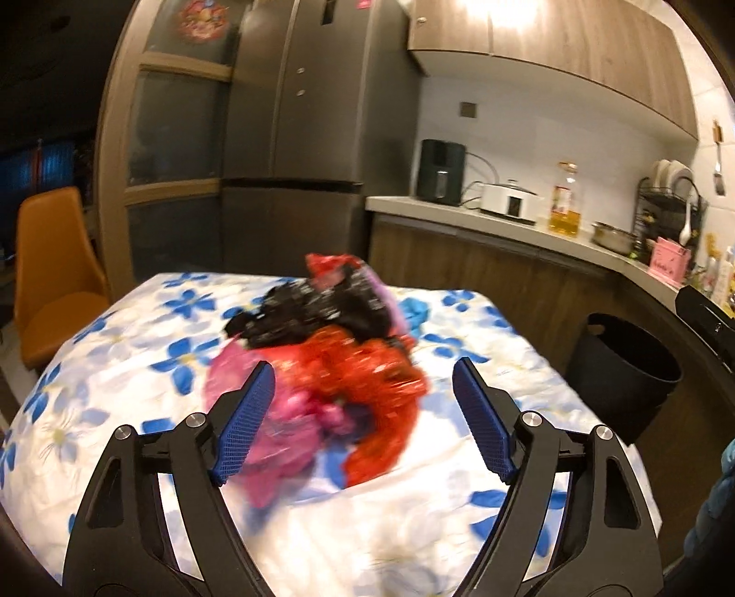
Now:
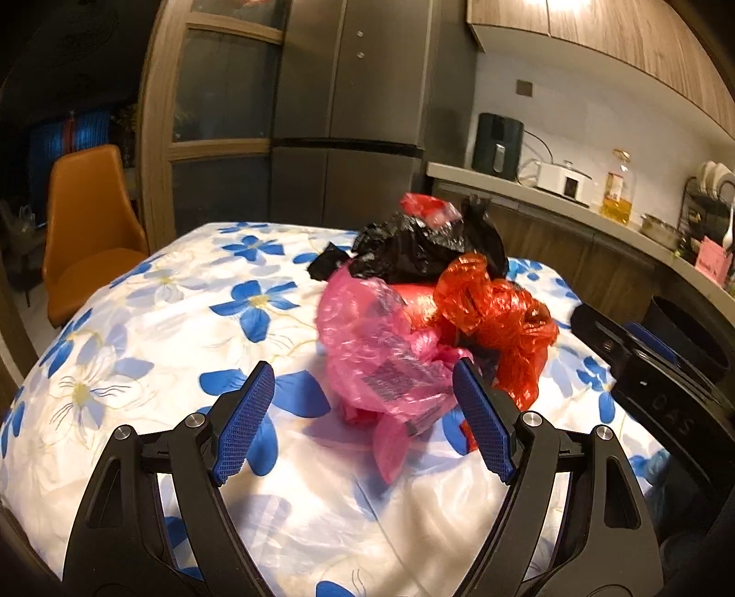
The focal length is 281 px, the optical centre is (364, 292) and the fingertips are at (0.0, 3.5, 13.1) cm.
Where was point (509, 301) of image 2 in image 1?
[372, 363]
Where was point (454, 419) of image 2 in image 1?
[335, 459]
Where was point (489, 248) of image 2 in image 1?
[366, 310]
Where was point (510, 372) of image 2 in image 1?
[379, 423]
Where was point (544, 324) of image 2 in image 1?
[410, 381]
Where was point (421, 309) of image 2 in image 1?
[294, 372]
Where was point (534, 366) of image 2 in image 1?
[406, 417]
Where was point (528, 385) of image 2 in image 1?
[395, 436]
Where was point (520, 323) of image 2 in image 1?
[378, 383]
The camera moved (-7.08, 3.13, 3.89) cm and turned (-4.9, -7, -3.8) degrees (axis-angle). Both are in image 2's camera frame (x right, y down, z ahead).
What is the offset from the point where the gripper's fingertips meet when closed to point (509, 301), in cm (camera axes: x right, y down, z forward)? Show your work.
In image 1: (372, 363)
Lens distortion: too large to triangulate
Depth by eye ≈ 17.5 cm
Right of the camera ≈ 10.0 cm
Down from the camera ≈ 0.6 cm
From the fingertips = (right, down, depth) - fingertips = (10.0, 0.6, 17.5) - (0.0, 3.5, 13.1) = (10.0, -2.9, 4.4) cm
Would closing now pinch that exact spot? no
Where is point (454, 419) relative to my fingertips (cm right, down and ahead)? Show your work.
In image 1: (335, 459)
Lens distortion: too large to triangulate
Depth by eye ≈ 17.8 cm
Right of the camera ≈ 6.4 cm
Down from the camera ≈ 9.1 cm
From the fingertips = (right, down, depth) - fingertips = (6.4, 9.1, 17.8) - (0.0, 3.5, 13.1) = (6.4, 5.6, 4.7) cm
Would closing now pinch that exact spot? no
